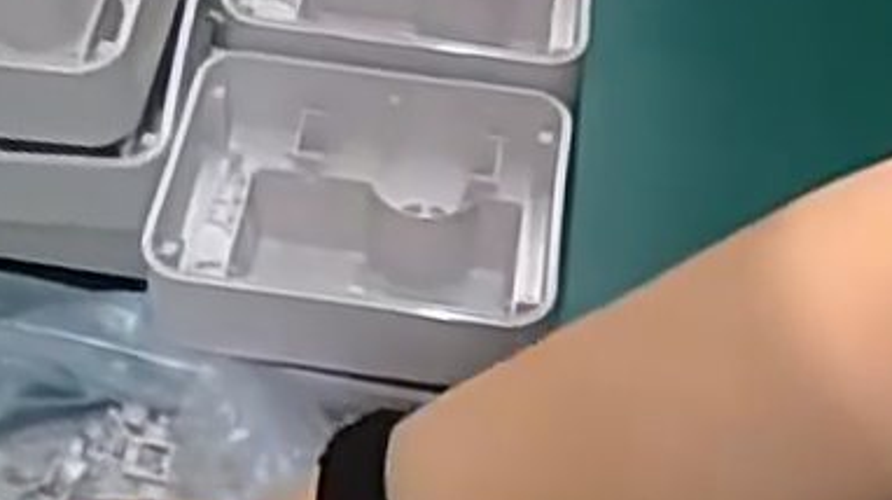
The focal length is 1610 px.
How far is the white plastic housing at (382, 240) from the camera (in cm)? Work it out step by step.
Endpoints: (152, 200), (561, 254)
Physical size ~ 13.5 cm
Size in pixels = sqrt((561 - 152)**2 + (254 - 200)**2) = 413 px
Distance from the camera = focal length * physical size / size in pixels = 1610 * 13.5 / 413 = 52.6 cm
